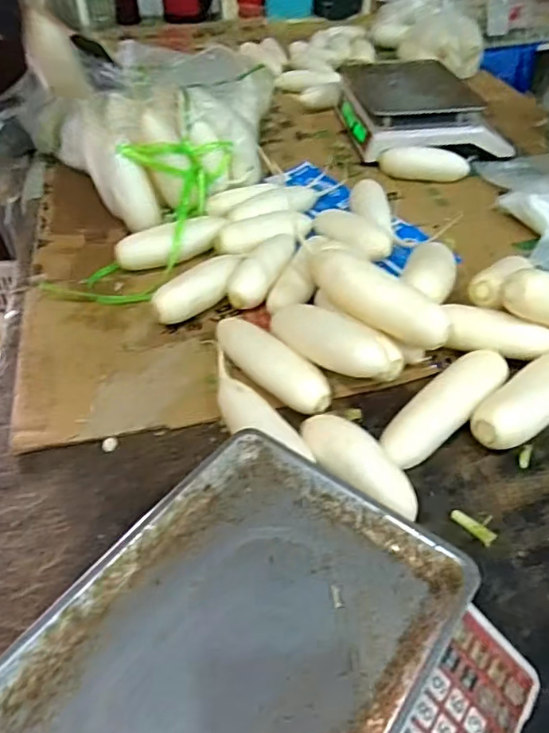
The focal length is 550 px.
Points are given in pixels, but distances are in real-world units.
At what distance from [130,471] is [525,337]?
0.501 meters

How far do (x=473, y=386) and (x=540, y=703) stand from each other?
0.322 metres

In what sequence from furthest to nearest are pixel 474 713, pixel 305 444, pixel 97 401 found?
pixel 97 401 → pixel 305 444 → pixel 474 713

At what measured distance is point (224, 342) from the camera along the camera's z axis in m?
0.714

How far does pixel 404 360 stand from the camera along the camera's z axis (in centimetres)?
66.4

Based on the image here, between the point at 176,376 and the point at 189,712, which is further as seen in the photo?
the point at 176,376

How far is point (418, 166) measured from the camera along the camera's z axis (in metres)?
1.065

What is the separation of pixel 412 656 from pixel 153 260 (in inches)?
25.92

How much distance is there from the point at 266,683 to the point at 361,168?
0.975 m

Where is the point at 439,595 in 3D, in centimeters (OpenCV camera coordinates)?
(12.8, 17.7, 42.7)

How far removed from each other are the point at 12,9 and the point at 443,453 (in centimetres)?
115.0

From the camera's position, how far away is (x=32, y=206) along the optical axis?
1.025m

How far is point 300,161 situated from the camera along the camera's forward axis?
114.1 centimetres

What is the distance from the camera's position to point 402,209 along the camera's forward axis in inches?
41.58

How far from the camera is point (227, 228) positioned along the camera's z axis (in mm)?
865

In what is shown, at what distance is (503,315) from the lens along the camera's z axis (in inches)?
27.14

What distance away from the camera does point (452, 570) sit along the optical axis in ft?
1.408

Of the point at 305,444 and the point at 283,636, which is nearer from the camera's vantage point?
the point at 283,636

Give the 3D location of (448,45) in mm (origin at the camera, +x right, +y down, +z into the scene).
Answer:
(453, -836, 1433)

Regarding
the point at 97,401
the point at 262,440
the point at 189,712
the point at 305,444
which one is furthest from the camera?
the point at 97,401

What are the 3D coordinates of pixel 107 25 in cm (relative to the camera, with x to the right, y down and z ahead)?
(-56.3, -115.2, 186.1)

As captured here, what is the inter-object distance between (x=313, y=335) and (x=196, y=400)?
0.549ft

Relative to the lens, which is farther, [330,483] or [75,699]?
[330,483]
